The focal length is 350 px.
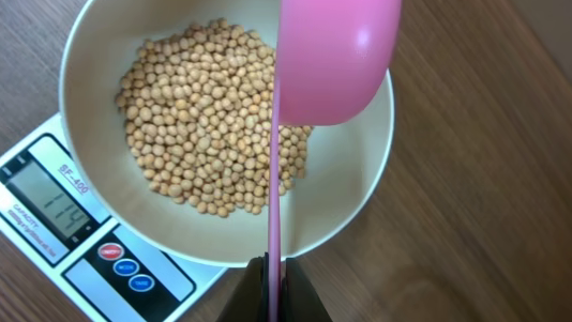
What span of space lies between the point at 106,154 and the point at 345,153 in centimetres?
13.6

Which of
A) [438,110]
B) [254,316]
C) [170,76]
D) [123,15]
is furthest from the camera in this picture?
[438,110]

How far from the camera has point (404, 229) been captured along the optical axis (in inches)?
12.29

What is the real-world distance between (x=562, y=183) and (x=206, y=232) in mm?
388

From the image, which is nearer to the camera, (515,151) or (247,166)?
(247,166)

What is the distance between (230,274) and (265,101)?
0.437ft

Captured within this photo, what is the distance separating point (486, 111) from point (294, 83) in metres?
0.322

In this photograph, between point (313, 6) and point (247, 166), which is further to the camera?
point (247, 166)

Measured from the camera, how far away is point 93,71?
17.0cm

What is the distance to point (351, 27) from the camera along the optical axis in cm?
9.5

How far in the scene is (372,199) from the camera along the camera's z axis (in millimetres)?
305

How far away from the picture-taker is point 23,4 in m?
0.233

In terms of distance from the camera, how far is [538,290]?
354 mm

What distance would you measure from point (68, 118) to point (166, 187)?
72mm

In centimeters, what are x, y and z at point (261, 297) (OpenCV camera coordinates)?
(-0.5, 2.8, 7.1)

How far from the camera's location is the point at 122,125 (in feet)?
0.662

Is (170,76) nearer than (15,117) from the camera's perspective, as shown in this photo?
Yes

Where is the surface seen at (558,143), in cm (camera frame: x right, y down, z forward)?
(29.5, -1.9, 38.1)

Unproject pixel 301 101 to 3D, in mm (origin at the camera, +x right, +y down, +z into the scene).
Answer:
(5, -19, 108)

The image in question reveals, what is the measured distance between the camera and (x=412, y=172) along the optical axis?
0.320 m

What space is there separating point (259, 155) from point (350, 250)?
129 millimetres

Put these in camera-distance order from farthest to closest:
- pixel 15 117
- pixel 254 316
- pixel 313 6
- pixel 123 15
1. pixel 15 117
2. pixel 123 15
3. pixel 313 6
4. pixel 254 316

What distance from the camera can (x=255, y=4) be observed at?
0.703ft
